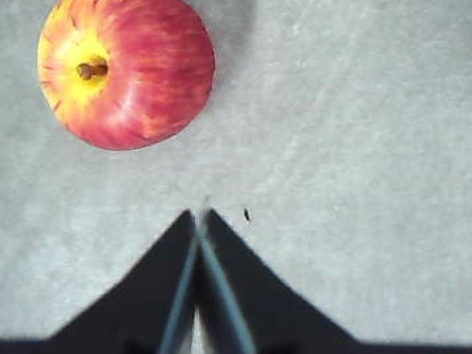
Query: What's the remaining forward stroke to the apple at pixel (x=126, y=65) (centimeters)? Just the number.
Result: 11
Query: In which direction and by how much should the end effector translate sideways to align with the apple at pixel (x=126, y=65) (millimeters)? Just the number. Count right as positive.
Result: -29
